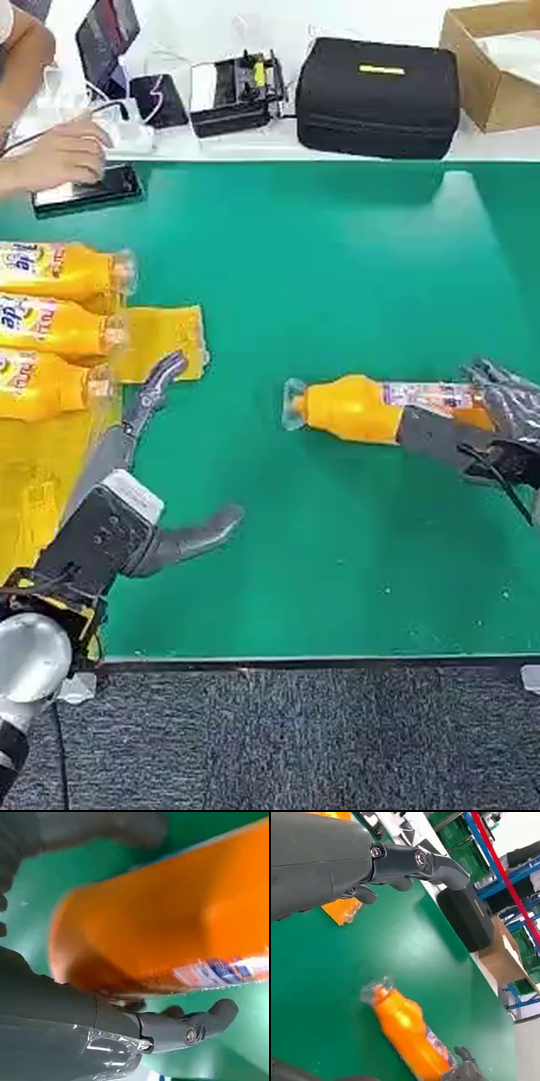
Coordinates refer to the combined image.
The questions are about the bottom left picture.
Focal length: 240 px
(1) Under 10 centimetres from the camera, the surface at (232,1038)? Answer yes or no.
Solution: no
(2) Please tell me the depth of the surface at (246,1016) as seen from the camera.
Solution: From the viewpoint of this photo, the surface at (246,1016) is 25.3 centimetres away.
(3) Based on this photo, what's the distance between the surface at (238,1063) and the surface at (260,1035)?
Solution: Straight-line distance, the surface at (238,1063) to the surface at (260,1035): 11.3 centimetres.
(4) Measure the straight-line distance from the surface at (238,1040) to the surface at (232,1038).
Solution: As the crow flies, the surface at (238,1040) to the surface at (232,1038) is 0.9 centimetres.
